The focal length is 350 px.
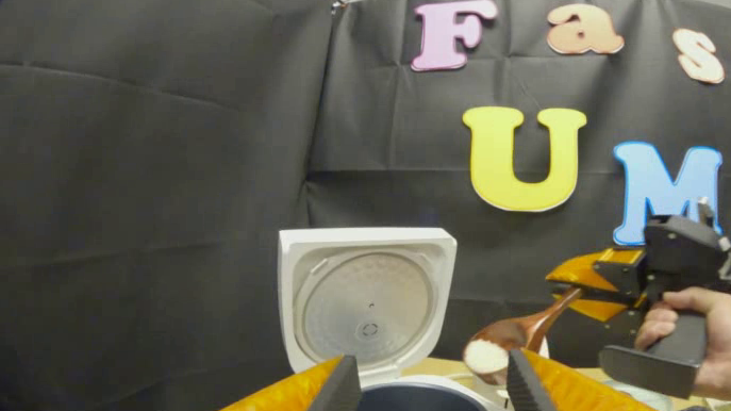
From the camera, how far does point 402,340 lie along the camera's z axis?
519mm

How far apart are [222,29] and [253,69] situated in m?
0.188

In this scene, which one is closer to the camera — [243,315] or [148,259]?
[148,259]

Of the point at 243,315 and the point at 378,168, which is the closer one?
the point at 243,315

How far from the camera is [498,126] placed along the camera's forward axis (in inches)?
35.33

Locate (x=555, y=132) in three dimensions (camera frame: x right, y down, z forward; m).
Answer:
(0.523, -0.238, 0.818)

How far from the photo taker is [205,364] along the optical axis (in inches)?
31.25

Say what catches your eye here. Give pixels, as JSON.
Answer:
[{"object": "wooden spoon", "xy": [516, 333]}]

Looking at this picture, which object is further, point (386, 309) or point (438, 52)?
point (438, 52)

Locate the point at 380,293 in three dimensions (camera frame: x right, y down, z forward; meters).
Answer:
(0.018, 0.142, 0.470)

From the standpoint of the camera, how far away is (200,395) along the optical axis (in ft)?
2.467

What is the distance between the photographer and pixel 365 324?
47.6 centimetres

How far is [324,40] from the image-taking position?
3.868 ft

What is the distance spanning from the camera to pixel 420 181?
0.991 metres

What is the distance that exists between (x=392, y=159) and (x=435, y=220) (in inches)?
10.13

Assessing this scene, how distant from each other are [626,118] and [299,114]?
103.4 centimetres

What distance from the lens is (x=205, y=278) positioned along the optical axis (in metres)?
0.839

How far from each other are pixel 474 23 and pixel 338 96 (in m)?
0.553
